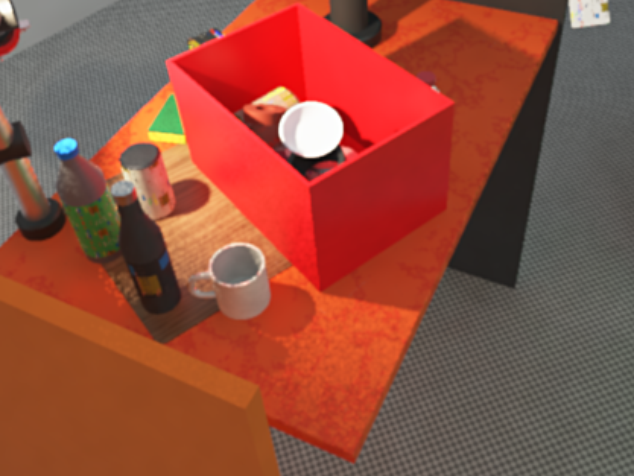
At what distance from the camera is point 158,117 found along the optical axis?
4.453ft

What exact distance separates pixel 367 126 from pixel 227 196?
26.8 centimetres

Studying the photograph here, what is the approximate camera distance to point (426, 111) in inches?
42.51

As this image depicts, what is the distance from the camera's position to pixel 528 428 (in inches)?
76.25

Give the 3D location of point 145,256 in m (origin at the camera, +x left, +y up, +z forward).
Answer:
(0.232, -0.024, 0.993)

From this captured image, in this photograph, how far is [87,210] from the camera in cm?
107.4

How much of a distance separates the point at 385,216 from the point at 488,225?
1074 millimetres

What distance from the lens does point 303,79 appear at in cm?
134.6

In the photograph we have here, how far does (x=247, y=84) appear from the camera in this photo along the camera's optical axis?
126.7 cm

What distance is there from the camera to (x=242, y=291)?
1.024m

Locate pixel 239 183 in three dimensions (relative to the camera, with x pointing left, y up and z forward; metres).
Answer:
(0.122, 0.087, 1.146)

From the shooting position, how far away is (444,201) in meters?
1.167

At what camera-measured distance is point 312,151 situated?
1.085 m

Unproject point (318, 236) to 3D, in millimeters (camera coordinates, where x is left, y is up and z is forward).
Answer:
(-2, 3, 1006)

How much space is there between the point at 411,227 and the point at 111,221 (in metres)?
0.462
